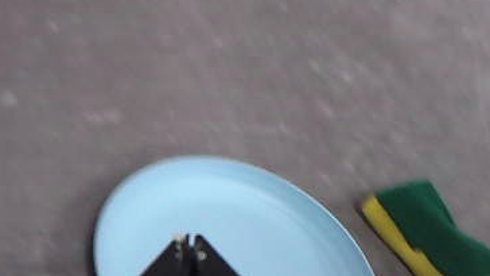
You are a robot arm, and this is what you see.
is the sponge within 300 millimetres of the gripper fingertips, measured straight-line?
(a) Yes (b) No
(b) No
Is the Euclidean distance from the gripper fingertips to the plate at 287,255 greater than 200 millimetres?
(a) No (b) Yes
(b) Yes
